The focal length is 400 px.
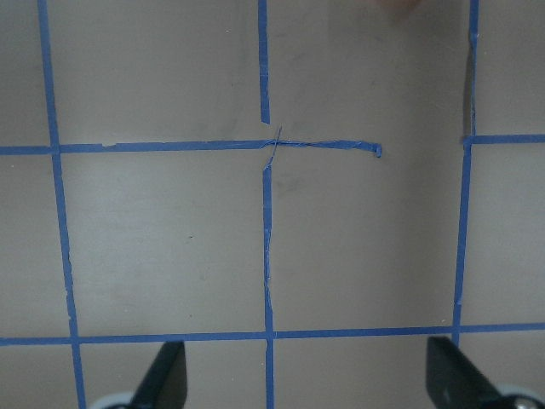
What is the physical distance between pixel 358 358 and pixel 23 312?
1.402 feet

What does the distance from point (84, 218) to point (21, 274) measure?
0.11 m

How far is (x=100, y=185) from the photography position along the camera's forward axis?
46.6 cm

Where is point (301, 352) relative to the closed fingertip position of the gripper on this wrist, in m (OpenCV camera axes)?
(0.024, 0.130, 0.347)

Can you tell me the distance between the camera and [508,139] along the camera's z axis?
467mm

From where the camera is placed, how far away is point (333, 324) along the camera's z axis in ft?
1.65

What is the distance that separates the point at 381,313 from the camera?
0.50 metres

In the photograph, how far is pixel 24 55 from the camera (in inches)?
17.30

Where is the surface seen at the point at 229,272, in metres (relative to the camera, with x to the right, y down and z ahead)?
(-0.054, 0.082, 0.487)

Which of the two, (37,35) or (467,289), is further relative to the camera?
(467,289)

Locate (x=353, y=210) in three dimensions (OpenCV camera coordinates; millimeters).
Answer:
(97, 5, 478)

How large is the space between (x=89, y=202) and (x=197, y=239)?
0.441 ft

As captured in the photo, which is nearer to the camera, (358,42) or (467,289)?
(358,42)

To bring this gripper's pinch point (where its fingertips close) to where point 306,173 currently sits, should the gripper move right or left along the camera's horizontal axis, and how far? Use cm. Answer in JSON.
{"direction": "right", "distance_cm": 2.7}

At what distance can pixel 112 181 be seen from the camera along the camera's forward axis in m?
0.47

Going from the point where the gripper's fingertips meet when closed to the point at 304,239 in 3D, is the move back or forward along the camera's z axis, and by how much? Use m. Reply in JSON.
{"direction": "forward", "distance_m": 0.322}

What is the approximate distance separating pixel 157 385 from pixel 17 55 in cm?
46.7

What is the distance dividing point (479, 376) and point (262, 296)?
15.34 inches

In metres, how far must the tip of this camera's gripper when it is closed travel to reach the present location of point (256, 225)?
0.32

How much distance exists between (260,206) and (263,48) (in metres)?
0.18

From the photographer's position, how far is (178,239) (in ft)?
1.57

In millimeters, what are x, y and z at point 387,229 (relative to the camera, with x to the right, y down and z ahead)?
(138, 29, 483)

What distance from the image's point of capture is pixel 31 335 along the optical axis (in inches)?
19.52

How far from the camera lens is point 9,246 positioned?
47.6cm
